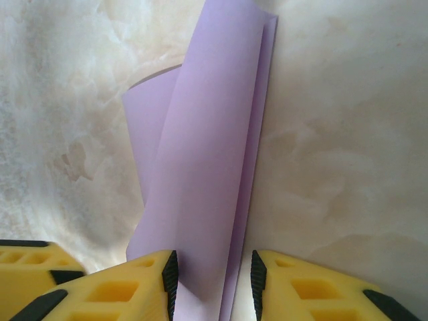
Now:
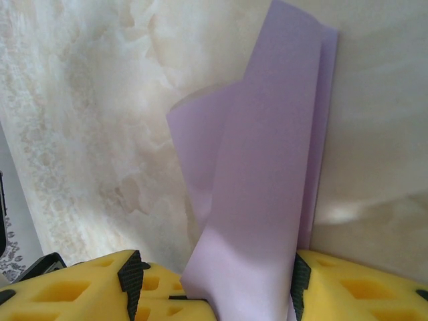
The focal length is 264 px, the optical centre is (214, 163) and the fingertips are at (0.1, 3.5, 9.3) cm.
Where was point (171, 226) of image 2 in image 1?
[113, 189]
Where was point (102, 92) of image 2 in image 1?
[55, 53]
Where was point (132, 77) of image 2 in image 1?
[84, 33]
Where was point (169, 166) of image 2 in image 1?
[113, 123]
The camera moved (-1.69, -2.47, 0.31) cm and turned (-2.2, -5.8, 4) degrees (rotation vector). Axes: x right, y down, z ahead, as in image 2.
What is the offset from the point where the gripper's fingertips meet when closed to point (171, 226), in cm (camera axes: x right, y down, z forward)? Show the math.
Match in image 1: (113, 189)
Lens distortion: small
With the camera's turn undone = (113, 189) rotated by (2.2, 5.8, -4) degrees = (144, 184)
Disparity in y = 184 - 226 = -42 px
Pixels from centre = 184 - 163 = 21 px
Depth = (focal length · move down - pixels from centre · move ahead) / disparity = (264 · (-2.47) - 21 · 0.31) / (-42) = (-652.08 - 6.51) / (-42) = -658.59 / (-42) = 15.7 cm
Right of the camera = (x - centre x) · depth / focal length = (171 - 214) · 15.7 / 264 = -2.6 cm
Down from the camera = (y - centre y) · depth / focal length = (226 - 163) · 15.7 / 264 = 3.7 cm
Offset = (right, down, depth) - fingertips = (-2.6, 3.7, 15.7) - (0.1, 3.5, 9.3) = (-2.7, 0.2, 6.4) cm
Would the fingertips close on that exact spot? no
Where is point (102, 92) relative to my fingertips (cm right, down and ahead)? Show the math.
Match in image 1: (55, 53)
Lens distortion: small
With the camera's turn undone = (55, 53) rotated by (2.2, 5.8, -4) degrees = (80, 57)
Disparity in y = 57 - 92 = -35 px
Pixels from centre = 57 - 163 = -106 px
Depth = (focal length · move down - pixels from centre · move ahead) / disparity = (264 · (-2.47) - (-106) · 0.31) / (-35) = (-652.08 - (-32.86)) / (-35) = -619.22 / (-35) = 17.7 cm
Right of the camera = (x - centre x) · depth / focal length = (102 - 214) · 17.7 / 264 = -7.5 cm
Down from the camera = (y - centre y) · depth / focal length = (92 - 163) · 17.7 / 264 = -4.8 cm
Offset = (right, down, depth) - fingertips = (-7.5, -4.8, 17.7) - (0.1, 3.5, 9.3) = (-7.6, -8.3, 8.4) cm
Would the fingertips close on that exact spot? no
